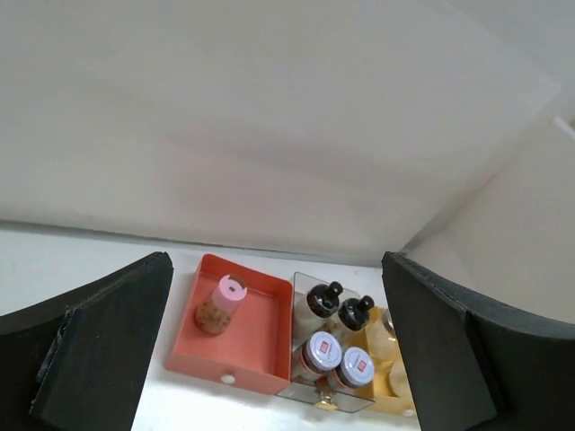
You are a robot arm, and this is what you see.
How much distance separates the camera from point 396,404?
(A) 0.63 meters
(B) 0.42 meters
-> (A) 0.63 meters
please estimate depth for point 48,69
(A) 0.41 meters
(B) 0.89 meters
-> (A) 0.41 meters
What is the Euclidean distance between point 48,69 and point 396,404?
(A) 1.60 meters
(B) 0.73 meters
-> (B) 0.73 meters
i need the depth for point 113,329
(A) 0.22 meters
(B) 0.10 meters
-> (B) 0.10 meters
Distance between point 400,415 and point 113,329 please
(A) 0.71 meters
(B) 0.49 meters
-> (A) 0.71 meters
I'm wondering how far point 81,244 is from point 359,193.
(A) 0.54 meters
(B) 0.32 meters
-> (A) 0.54 meters
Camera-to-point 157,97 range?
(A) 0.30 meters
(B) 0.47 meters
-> (B) 0.47 meters
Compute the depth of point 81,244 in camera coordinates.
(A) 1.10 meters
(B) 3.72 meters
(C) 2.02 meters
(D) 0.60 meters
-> (D) 0.60 meters
